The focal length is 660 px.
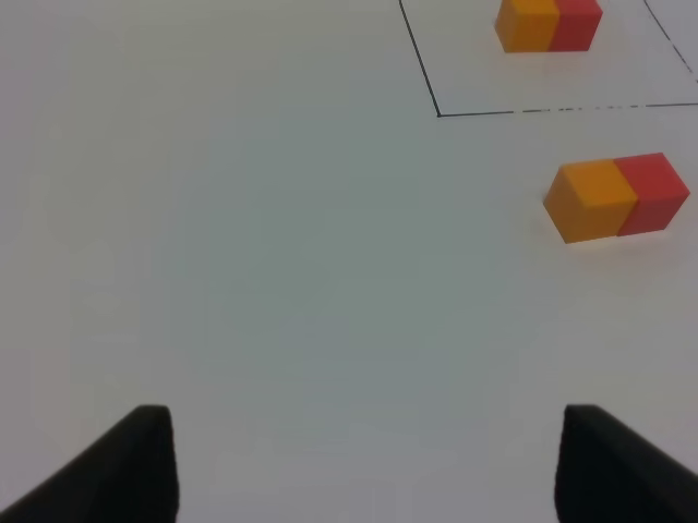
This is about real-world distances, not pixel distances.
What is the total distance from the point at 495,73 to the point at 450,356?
0.971ft

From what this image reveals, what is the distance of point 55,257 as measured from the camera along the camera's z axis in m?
0.432

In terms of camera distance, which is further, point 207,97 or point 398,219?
point 207,97

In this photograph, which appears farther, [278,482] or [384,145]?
[384,145]

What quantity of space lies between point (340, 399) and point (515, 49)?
0.386 m

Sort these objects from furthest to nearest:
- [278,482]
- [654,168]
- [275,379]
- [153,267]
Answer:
[654,168], [153,267], [275,379], [278,482]

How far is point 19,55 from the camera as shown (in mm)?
551

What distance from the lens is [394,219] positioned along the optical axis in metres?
0.476

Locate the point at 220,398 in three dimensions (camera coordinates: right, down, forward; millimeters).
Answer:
(-77, 77, 383)

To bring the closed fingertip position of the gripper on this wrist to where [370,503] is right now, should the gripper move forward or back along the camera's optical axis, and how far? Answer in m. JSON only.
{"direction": "forward", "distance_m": 0.230}

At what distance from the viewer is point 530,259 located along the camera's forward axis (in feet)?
1.523

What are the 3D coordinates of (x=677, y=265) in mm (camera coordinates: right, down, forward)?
(228, 0, 472)

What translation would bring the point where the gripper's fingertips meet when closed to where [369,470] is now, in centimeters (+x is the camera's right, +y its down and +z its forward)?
(0.4, 8.2, 24.1)

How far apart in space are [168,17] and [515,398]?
0.448m

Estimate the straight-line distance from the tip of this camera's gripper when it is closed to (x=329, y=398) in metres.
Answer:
0.270

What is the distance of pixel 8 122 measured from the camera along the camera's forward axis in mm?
503

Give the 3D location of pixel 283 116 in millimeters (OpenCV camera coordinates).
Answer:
(-58, -121, 534)

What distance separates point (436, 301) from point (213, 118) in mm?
235

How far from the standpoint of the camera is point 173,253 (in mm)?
442

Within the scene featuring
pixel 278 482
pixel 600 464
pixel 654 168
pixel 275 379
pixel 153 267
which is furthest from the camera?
pixel 654 168

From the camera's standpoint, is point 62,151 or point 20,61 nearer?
point 62,151

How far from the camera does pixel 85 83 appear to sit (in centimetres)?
53.7

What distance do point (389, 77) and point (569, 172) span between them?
0.187m

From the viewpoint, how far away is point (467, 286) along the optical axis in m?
0.446

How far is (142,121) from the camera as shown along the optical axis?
516mm

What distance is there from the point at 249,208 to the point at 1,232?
16.2cm

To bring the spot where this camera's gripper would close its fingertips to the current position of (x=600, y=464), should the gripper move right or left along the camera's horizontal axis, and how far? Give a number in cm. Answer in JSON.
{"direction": "right", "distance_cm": 3.6}
